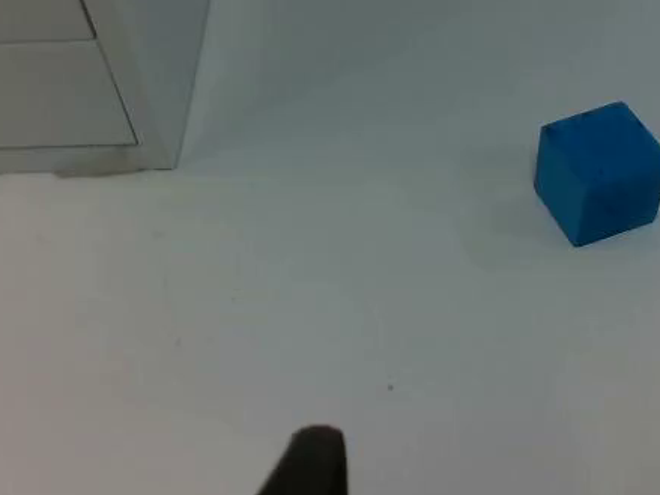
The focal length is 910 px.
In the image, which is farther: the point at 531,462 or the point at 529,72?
the point at 529,72

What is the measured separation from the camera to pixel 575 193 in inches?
18.34

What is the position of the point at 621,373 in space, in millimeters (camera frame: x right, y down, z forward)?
(141, 61, 438)

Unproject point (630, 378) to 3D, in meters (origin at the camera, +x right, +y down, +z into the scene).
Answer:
(0.145, 0.063, 0.436)

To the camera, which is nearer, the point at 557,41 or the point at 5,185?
the point at 5,185

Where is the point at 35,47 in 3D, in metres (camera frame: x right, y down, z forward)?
(-0.151, -0.103, 0.485)

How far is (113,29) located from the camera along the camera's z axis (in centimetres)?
47.6

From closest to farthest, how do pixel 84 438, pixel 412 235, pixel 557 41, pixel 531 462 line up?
pixel 531 462 → pixel 84 438 → pixel 412 235 → pixel 557 41

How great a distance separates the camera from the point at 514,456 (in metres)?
0.416

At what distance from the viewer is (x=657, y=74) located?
573 mm

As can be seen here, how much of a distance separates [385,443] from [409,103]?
0.780 feet

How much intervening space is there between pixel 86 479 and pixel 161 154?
19.8 centimetres

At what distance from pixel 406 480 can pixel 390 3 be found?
14.26 inches

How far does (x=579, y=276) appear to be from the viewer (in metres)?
0.478

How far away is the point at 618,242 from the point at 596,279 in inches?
1.15

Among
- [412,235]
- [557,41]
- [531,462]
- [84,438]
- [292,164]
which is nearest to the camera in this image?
[531,462]

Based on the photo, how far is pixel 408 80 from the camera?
0.592 meters

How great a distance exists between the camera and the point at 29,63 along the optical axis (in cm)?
49.4

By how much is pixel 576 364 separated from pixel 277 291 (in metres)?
0.160

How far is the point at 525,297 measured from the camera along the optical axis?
473 mm

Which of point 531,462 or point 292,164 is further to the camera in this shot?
point 292,164

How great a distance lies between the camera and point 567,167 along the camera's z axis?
0.464m

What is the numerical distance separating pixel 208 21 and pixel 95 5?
0.193m
